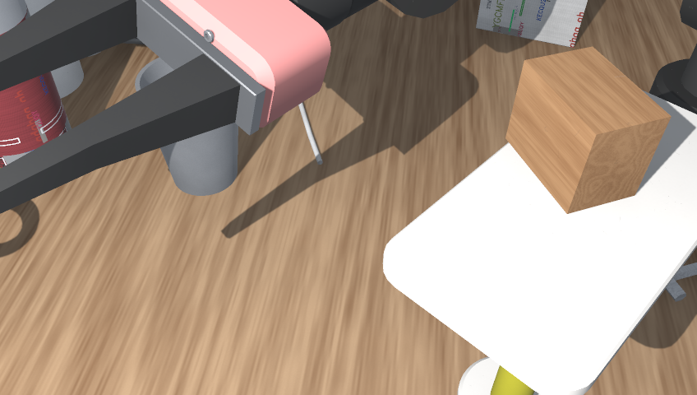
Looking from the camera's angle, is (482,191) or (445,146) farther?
(445,146)

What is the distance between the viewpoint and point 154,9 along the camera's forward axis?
10.36 inches

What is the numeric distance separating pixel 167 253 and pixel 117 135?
0.224 m

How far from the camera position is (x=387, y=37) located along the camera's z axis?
636mm

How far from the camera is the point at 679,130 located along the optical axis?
0.278m

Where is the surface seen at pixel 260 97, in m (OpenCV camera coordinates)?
(-0.034, -0.039, 0.252)

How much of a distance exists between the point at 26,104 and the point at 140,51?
0.635 feet

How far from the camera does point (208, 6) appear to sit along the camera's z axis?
10.23 inches

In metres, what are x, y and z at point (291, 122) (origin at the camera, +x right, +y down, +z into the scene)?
(-0.047, -0.062, 0.541)

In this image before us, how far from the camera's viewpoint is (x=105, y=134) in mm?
227

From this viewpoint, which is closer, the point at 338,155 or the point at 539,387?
the point at 539,387

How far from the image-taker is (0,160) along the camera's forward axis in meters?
0.454

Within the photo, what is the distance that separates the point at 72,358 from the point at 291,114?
0.848 ft

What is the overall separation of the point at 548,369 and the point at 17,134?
387 millimetres

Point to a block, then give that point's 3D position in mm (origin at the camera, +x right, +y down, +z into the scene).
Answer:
(583,127), at (79, -23, 221)

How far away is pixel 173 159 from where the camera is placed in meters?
0.452

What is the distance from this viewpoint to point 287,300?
41.4 cm

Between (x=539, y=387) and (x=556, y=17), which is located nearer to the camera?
(x=539, y=387)
